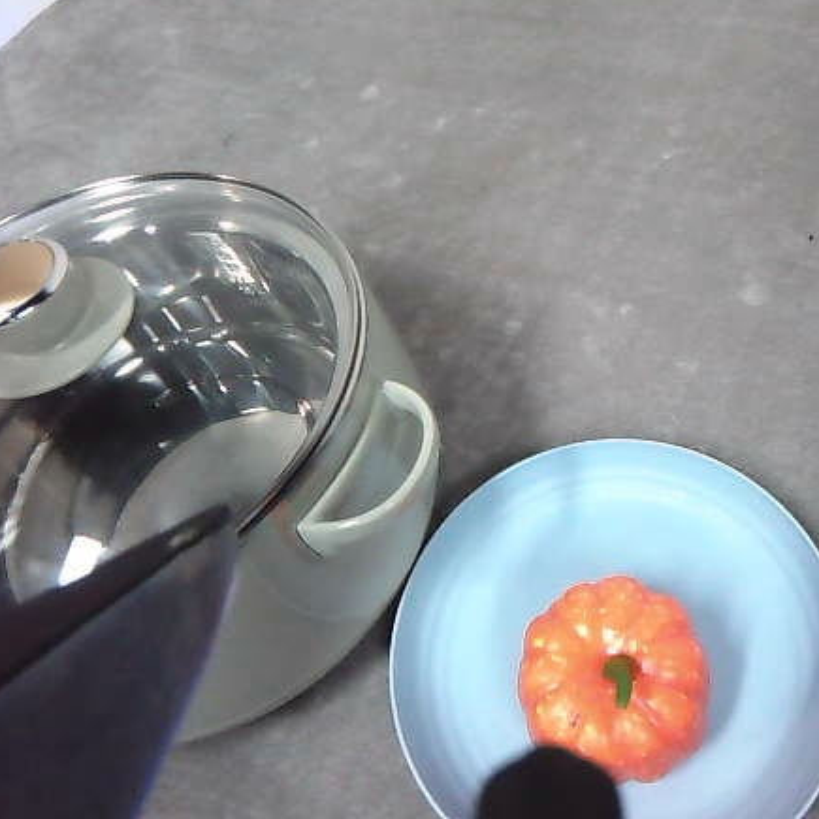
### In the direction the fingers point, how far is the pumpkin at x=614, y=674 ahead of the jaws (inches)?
6 inches.

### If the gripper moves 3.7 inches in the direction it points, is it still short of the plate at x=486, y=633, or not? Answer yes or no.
Yes.

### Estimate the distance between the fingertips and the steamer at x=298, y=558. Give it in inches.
8 inches.

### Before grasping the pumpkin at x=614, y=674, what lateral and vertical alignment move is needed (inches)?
Right 1 inch, down 6 inches.

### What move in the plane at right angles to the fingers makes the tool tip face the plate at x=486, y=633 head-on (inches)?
Left 1 inch, down 8 inches.

